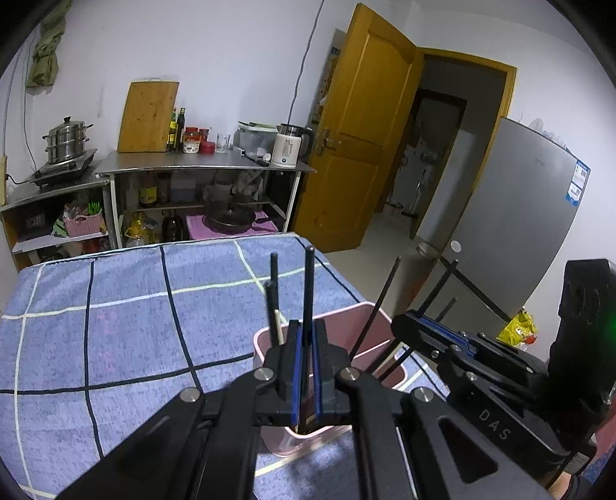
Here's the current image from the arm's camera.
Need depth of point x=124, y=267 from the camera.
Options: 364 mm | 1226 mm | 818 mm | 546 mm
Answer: 364 mm
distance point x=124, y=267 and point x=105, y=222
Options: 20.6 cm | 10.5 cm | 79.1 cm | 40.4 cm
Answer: 79.1 cm
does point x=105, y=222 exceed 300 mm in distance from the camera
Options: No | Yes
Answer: Yes
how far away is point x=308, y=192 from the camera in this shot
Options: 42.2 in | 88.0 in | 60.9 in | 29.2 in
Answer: 60.9 in
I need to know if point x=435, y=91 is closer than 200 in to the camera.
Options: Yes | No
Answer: Yes
